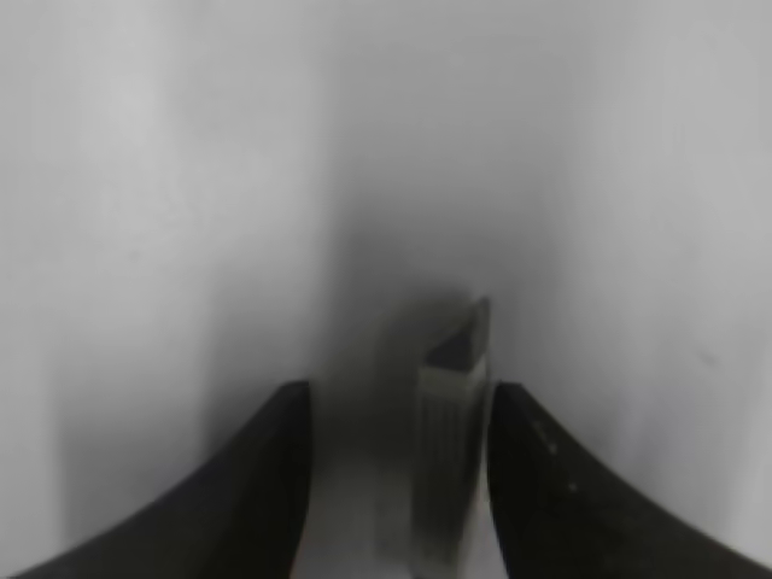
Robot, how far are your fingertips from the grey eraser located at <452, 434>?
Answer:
18 millimeters
